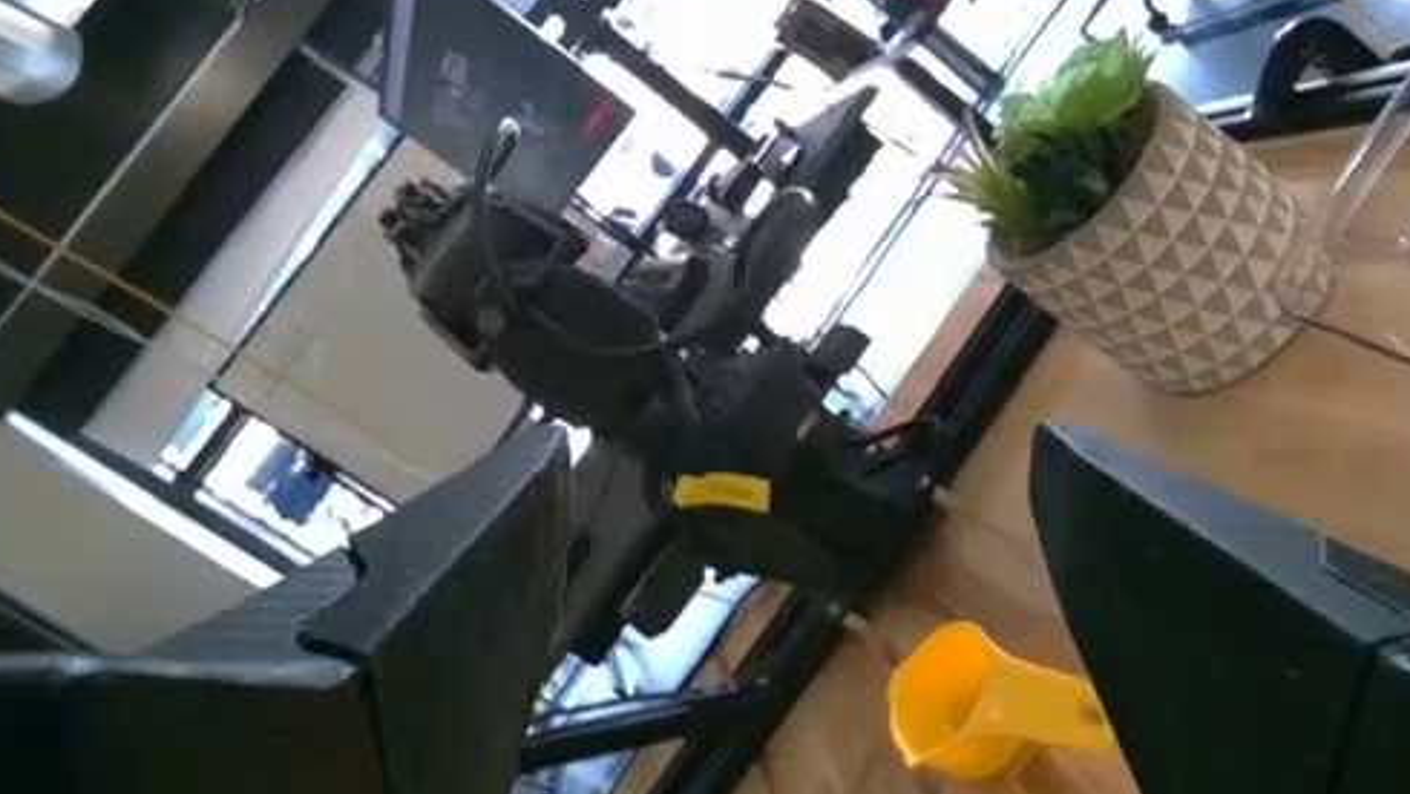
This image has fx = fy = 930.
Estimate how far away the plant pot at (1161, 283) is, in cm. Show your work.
True size ≈ 12.2 cm
Opposite edges: (1091, 342), (1264, 170)
Apparent size = √((1264 − 1091)² + (342 − 170)²) = 244 px
Depth = focal length × true size / apparent size = 930 × 12.2 / 244 = 46.5 cm
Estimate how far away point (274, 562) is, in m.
3.229
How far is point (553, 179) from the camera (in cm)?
128.4
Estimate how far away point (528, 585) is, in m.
0.088
